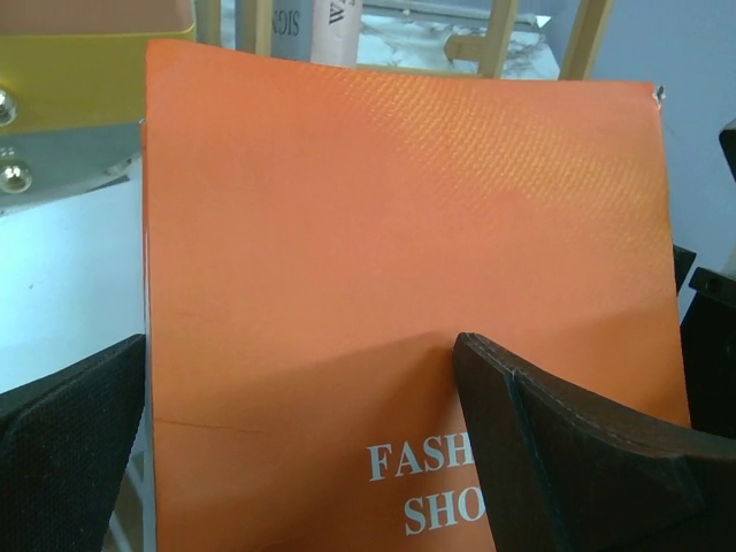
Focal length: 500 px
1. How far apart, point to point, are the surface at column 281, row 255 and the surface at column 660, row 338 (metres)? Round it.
0.13
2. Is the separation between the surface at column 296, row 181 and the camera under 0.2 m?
yes
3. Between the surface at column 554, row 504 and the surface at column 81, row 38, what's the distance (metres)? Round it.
0.30
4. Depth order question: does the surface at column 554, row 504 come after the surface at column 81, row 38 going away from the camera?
no
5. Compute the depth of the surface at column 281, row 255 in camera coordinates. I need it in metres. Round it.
0.13
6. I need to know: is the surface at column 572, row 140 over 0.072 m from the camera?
yes
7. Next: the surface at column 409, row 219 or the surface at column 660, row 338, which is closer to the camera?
surface at column 409, row 219
